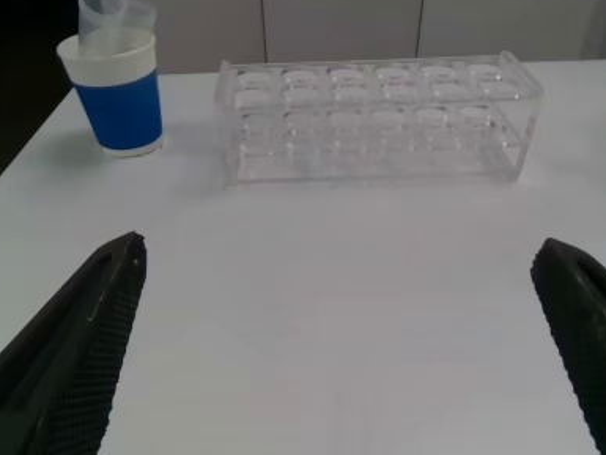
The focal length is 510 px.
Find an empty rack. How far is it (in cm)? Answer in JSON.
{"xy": [375, 118], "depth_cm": 38.3}
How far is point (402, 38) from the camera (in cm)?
130.8
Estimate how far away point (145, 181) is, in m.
0.424
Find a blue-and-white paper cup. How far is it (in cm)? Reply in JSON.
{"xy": [120, 92], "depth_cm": 40.9}
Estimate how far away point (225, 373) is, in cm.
27.6
